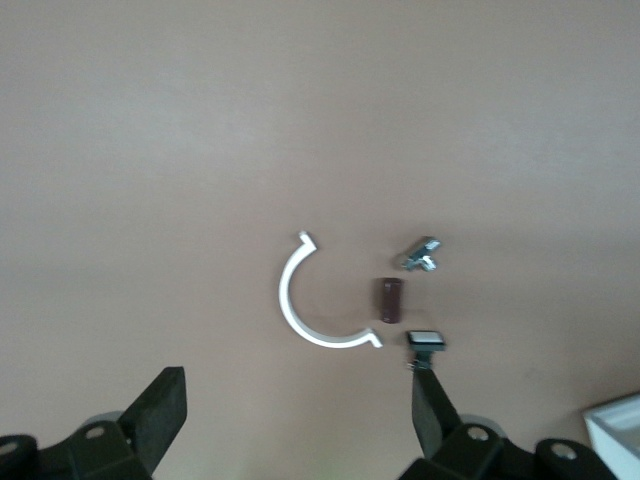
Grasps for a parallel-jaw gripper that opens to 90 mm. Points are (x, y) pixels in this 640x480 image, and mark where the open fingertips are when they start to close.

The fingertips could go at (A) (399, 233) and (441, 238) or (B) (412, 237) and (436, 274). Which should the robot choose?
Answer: B

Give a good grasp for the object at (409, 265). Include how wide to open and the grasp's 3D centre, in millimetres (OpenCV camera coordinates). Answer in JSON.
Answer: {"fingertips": [[410, 241], [435, 272]], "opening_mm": 60, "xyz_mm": [145, 19, 561]}

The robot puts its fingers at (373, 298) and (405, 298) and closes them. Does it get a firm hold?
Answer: Yes

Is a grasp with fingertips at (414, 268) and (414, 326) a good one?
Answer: No

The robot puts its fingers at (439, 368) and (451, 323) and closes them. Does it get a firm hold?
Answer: No

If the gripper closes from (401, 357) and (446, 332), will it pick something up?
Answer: Yes

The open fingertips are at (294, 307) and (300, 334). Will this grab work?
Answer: No

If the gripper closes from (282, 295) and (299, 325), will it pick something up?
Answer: No

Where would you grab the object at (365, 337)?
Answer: [[286, 323], [304, 312]]

